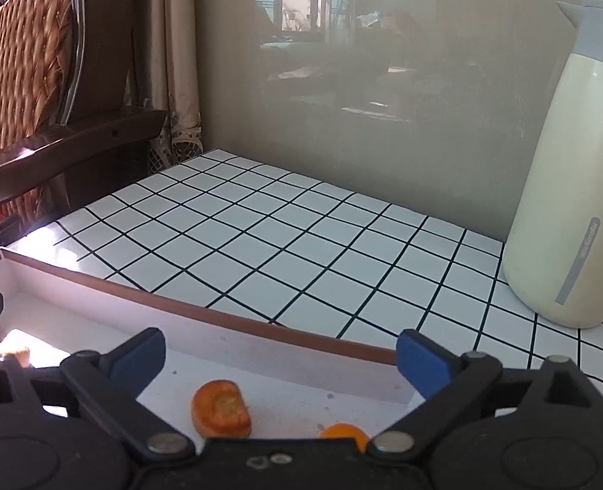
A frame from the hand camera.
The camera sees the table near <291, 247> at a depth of 0.355 m.
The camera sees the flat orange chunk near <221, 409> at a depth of 0.182 m.
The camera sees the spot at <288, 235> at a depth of 0.373 m.
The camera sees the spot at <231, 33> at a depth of 0.496 m.
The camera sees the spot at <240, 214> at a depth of 0.403 m.
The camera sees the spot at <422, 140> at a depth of 0.421 m.
